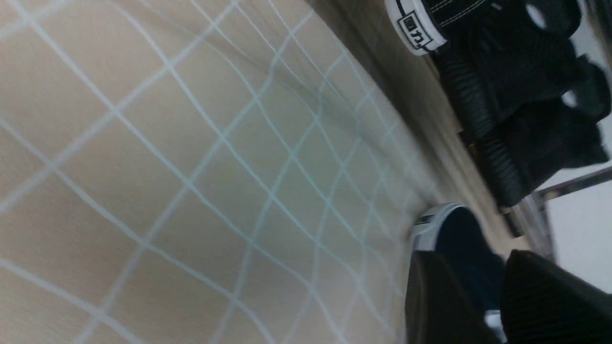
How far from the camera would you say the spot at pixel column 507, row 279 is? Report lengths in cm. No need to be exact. ~12cm
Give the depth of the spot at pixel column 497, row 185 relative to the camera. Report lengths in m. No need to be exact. ~0.40m
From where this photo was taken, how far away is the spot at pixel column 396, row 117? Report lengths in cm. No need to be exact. ~45cm
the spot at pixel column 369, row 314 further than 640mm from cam No
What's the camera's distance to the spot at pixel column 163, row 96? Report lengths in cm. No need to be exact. ~21cm
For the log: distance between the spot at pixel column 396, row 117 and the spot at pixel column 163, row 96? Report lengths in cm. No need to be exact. ~29cm
